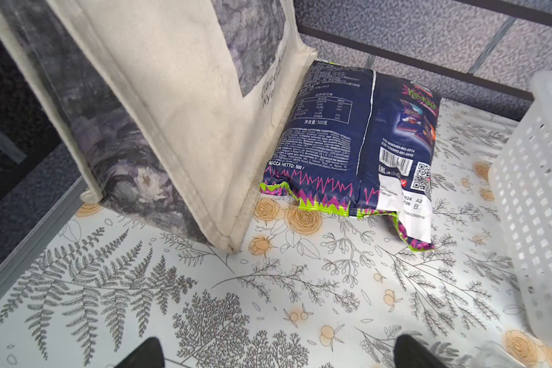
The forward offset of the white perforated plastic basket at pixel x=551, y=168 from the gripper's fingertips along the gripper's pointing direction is 141 millimetres.
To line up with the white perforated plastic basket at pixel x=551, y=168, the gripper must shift right.
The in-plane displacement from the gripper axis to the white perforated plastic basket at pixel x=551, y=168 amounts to 244 millimetres right and 24 millimetres up.
